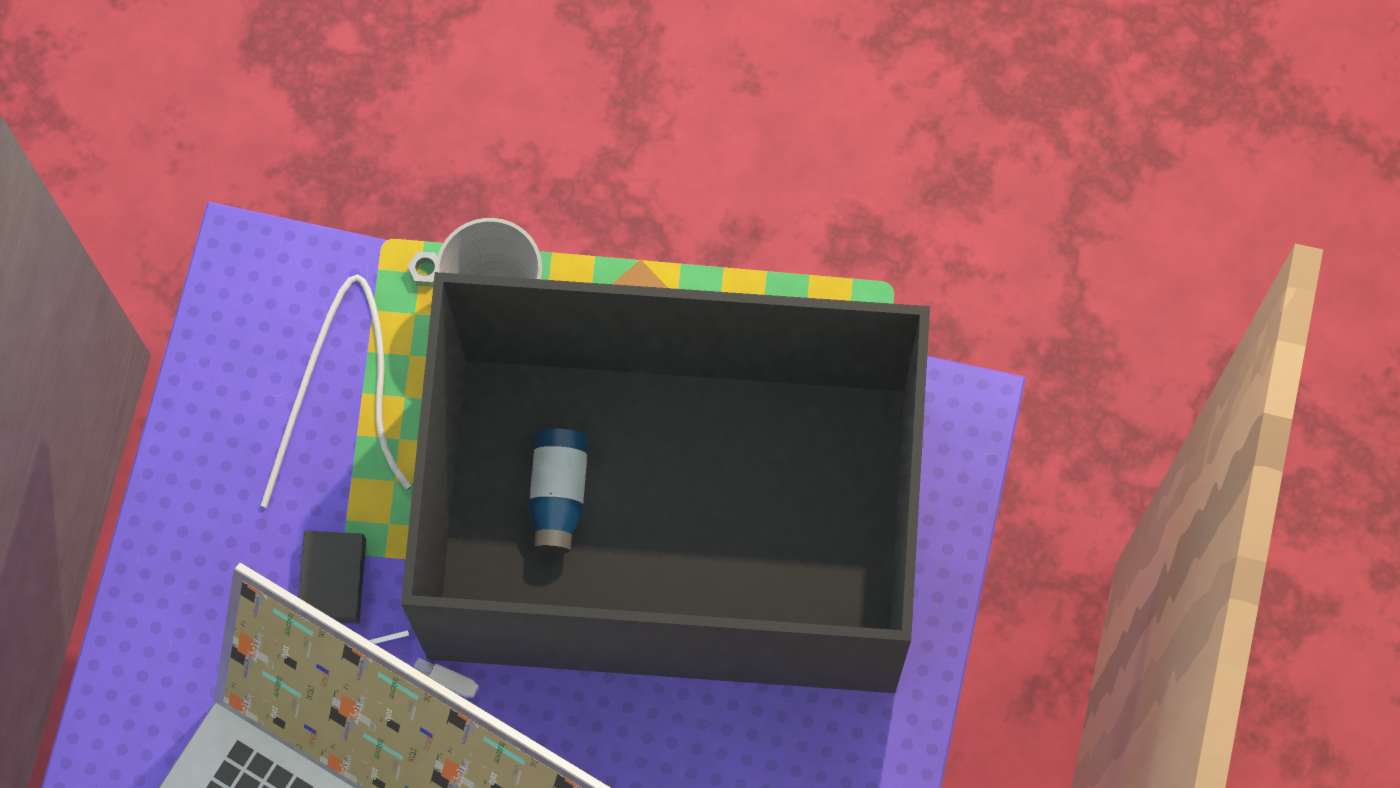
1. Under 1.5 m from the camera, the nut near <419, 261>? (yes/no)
No
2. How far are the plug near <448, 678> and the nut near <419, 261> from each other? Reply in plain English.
0.36 m or so.
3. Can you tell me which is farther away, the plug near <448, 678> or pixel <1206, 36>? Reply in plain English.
Farther: pixel <1206, 36>
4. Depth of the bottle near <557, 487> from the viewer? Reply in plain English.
Close to 2.53 m.
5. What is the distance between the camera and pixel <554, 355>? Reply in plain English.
About 2.57 m.
